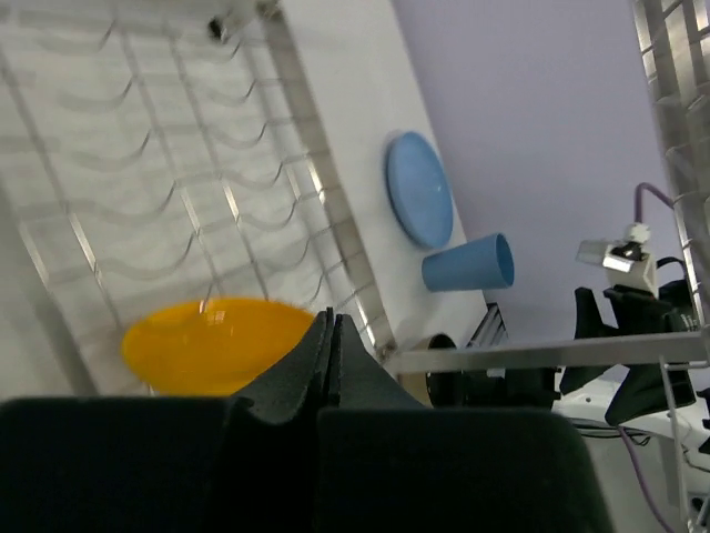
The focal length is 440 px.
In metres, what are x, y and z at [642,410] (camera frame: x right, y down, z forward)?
(0.279, 0.136, 0.415)

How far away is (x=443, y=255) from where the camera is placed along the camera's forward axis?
0.701m

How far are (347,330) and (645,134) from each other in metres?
0.830

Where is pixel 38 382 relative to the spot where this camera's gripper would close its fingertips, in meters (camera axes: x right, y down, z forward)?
(-0.176, 0.048, 0.099)

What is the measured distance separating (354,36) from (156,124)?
45.0 cm

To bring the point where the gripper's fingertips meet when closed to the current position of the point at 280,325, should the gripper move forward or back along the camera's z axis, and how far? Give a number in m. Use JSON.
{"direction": "forward", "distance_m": 0.156}

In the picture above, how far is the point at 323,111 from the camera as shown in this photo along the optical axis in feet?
1.874

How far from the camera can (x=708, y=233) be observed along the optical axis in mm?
288

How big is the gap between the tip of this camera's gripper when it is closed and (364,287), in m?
0.332

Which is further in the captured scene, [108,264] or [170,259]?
[170,259]

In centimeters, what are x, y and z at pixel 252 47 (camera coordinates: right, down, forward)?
(-10.0, -22.1, 42.9)

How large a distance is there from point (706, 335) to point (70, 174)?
44.2 cm

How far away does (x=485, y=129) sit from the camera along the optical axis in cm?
86.0

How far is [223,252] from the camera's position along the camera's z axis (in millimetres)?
359

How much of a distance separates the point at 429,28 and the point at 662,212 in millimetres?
551

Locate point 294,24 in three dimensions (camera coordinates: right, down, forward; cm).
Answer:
(-7.5, -31.3, 55.2)

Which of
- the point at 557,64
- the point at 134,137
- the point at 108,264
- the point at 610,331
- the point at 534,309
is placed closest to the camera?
the point at 108,264

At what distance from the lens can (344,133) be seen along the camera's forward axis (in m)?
0.603

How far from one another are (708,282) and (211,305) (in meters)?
0.344

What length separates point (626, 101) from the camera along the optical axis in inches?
28.90

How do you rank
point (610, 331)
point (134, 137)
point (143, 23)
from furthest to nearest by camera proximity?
point (610, 331), point (143, 23), point (134, 137)

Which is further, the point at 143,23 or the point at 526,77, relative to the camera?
the point at 526,77

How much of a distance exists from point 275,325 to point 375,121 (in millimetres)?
471

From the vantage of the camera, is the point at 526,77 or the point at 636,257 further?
the point at 526,77

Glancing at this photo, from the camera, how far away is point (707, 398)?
0.591 metres

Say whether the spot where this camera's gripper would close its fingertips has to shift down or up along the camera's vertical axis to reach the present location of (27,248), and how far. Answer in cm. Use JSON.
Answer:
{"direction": "up", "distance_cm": 3.0}

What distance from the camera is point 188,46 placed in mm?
377
